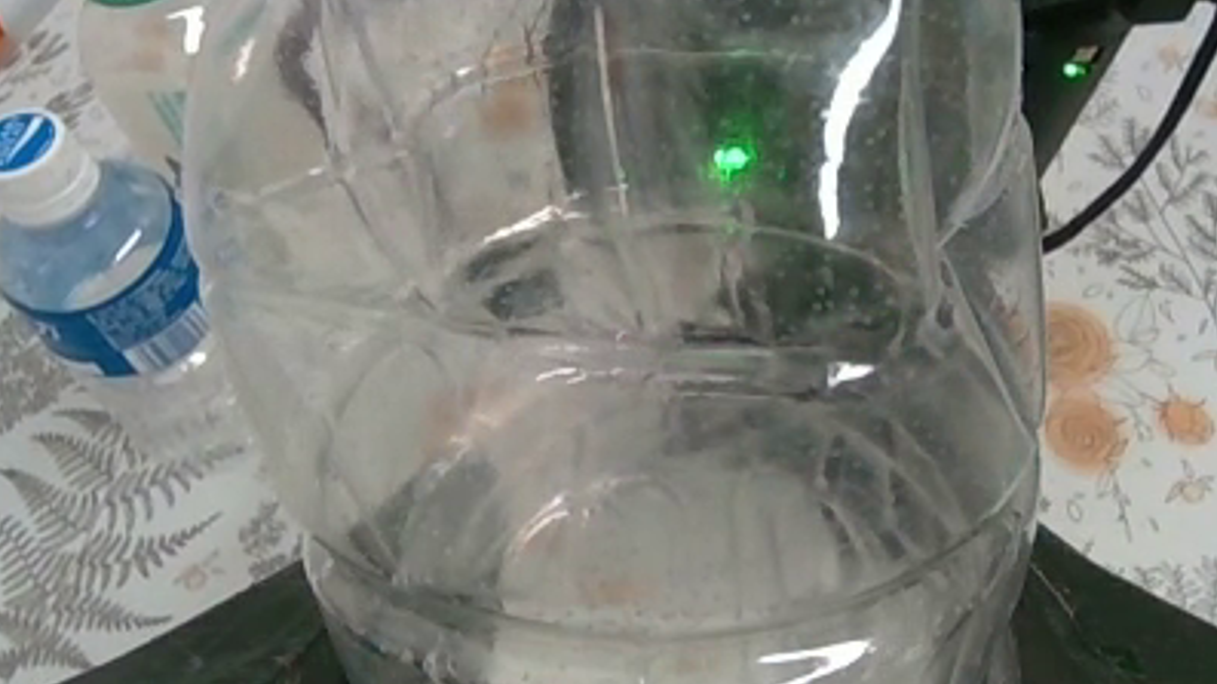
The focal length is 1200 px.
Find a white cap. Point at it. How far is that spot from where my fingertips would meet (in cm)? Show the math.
Where the fingertips would meet: pixel (712, 488), depth ≈ 14.9 cm
White cap: pixel (35, 173), depth ≈ 36.0 cm
Ahead = object depth - fingertip depth = 36.0 - 14.9 = 21.1 cm
Right of the fingertips ≈ -20.3 cm
Down from the fingertips ≈ -6.8 cm
Distance = √(ahead² + right² + down²) = √(21.1² + (-20.3)² + (-6.8)²) = 30.1 cm
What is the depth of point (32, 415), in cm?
49.9
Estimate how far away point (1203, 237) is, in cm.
50.3
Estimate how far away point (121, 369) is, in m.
0.414
